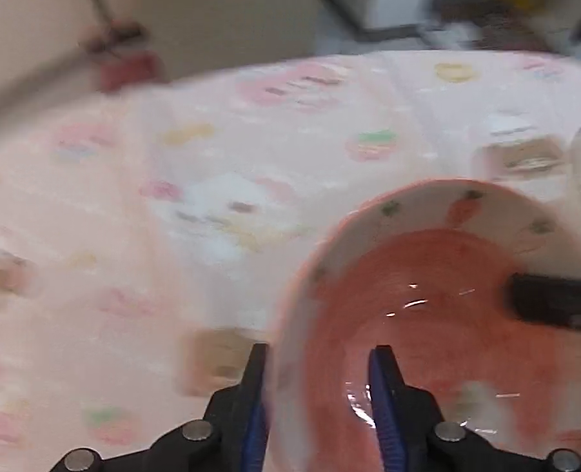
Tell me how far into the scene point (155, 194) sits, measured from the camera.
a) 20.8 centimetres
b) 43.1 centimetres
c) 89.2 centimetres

a

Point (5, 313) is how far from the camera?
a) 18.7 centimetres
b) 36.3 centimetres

a

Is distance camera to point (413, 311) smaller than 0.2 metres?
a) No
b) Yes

b

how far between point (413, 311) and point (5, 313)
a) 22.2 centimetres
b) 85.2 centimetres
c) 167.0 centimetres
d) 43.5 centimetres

a

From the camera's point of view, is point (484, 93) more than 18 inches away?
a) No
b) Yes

a

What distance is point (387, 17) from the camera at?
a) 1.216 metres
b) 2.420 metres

a

